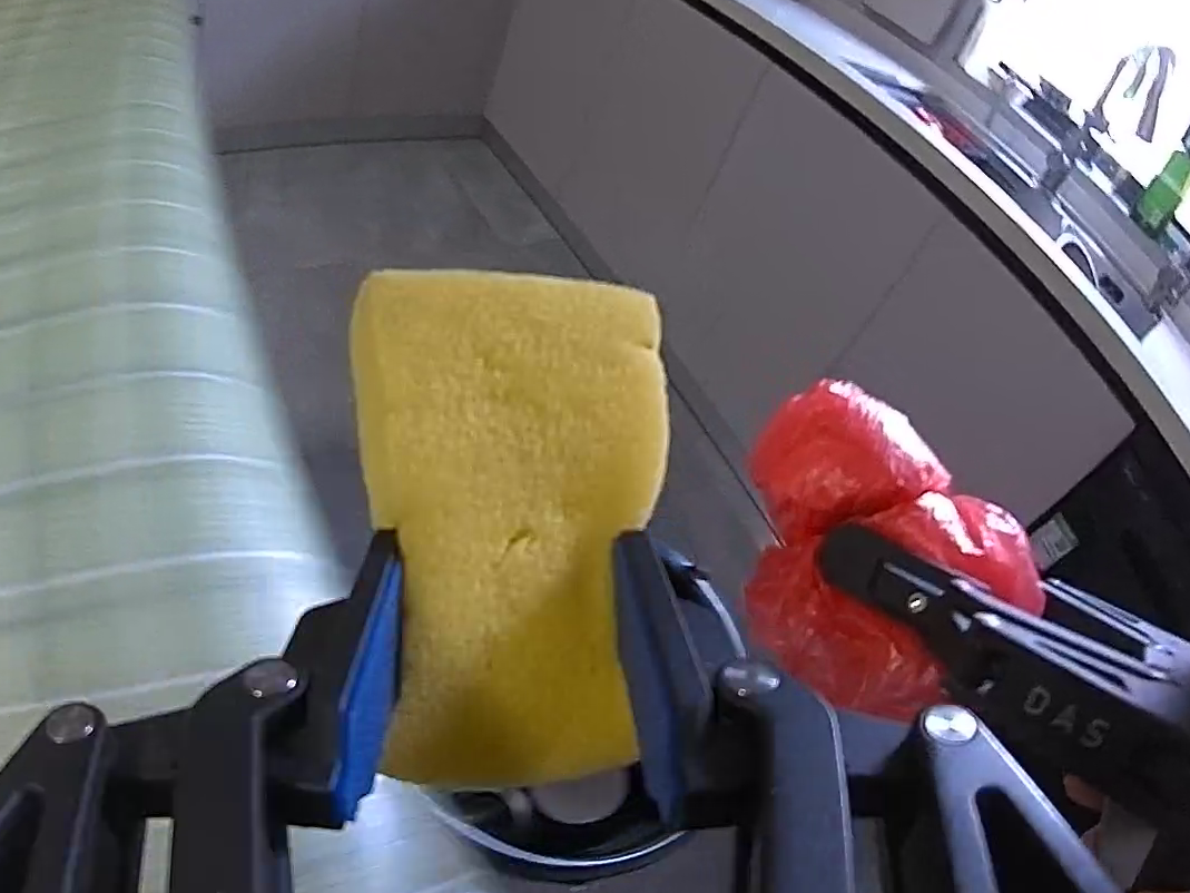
How wide does the yellow sponge located at x=511, y=404 measure, in m? Round it. Answer in JSON.
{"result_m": 0.05}

